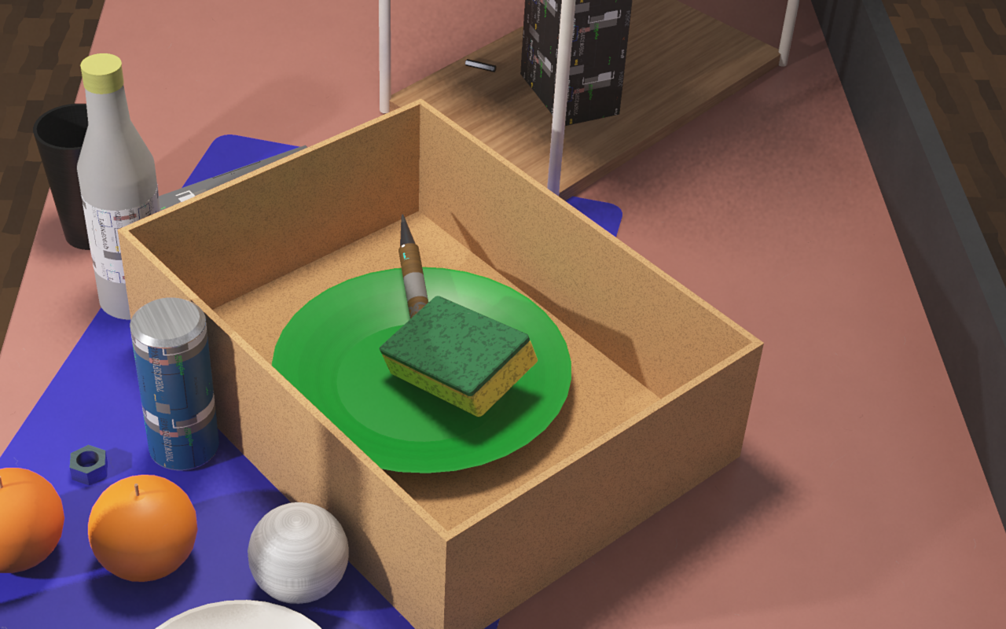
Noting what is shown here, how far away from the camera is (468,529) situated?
0.99 meters

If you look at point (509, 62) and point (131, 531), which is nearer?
point (131, 531)

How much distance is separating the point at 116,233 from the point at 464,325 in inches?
11.33

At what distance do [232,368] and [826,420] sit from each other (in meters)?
0.47

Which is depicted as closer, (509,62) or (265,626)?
(265,626)

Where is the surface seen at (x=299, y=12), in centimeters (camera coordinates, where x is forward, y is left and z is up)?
(168.8, 22.0, 32.6)

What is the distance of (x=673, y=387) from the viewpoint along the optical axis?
1.24 meters

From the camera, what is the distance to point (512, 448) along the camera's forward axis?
117.6 centimetres

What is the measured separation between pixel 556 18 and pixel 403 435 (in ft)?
1.55

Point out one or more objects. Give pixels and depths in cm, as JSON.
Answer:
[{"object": "bottle", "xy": [112, 177], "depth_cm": 121.0}, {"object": "nut", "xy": [88, 457], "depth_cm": 117.7}]

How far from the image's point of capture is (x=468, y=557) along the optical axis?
1.01 m

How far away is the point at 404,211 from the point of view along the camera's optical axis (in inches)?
55.68

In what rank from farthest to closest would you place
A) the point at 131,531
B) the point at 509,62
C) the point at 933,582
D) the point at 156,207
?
the point at 509,62, the point at 156,207, the point at 933,582, the point at 131,531

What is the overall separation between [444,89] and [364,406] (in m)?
0.45

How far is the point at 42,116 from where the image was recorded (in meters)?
1.32

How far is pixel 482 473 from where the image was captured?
1.19 meters

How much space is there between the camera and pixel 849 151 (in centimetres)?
153.9

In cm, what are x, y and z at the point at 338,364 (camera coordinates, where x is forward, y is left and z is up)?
(126.4, 13.4, -4.0)
